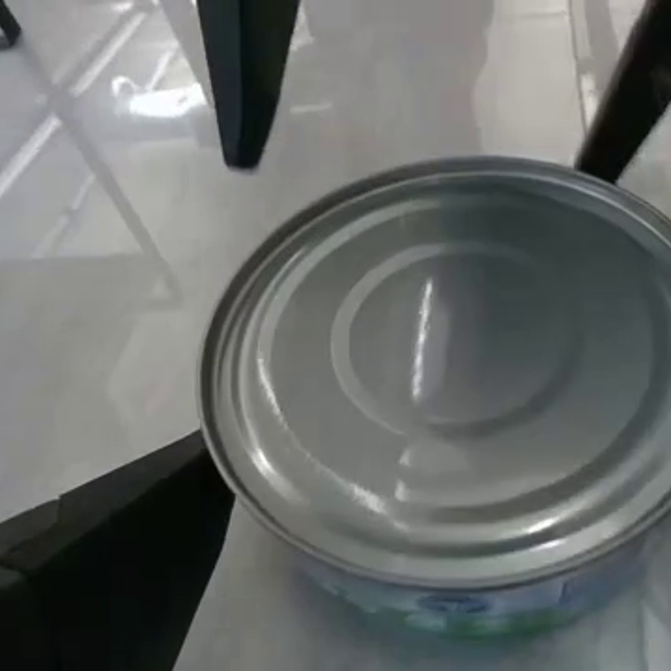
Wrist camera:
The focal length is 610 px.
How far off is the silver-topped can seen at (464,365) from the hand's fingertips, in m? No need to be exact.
The gap is 0.02 m.
